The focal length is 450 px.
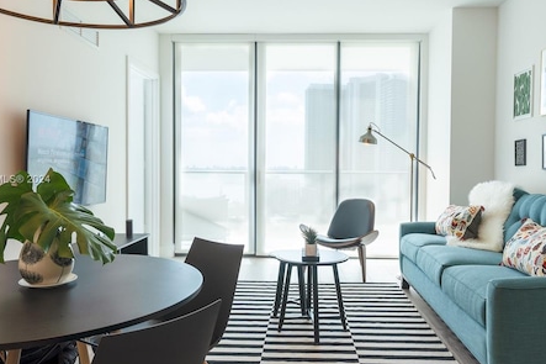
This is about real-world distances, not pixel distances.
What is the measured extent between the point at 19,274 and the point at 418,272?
290cm

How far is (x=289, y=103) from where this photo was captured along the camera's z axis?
5.71 meters

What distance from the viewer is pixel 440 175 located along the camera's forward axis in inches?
196

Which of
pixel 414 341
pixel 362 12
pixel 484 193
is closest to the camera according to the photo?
pixel 414 341

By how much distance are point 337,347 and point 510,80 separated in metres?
3.09

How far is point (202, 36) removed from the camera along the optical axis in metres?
5.67

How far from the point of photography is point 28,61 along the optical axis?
3062 mm

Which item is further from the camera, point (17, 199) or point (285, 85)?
point (285, 85)

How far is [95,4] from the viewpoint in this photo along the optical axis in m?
3.95

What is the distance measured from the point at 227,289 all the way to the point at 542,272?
1685 mm

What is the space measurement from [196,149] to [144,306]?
4582 millimetres

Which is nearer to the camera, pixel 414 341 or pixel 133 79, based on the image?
pixel 414 341

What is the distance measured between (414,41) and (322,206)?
2354 mm

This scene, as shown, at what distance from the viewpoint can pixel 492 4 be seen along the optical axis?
4.46 meters

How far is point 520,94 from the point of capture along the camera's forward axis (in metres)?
4.05

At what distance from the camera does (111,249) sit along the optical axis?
163cm

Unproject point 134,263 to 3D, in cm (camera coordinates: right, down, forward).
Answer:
(-58, 34, 194)

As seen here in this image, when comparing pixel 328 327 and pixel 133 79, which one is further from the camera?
pixel 133 79

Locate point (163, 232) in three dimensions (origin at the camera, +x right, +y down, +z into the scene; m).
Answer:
(-1.39, 0.64, 5.78)

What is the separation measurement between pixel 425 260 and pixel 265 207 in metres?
2.69

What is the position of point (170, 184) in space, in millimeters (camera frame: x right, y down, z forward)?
(-1295, 31, 5771)

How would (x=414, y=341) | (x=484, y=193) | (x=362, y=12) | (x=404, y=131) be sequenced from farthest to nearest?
(x=404, y=131), (x=362, y=12), (x=484, y=193), (x=414, y=341)

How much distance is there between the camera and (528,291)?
2078 millimetres
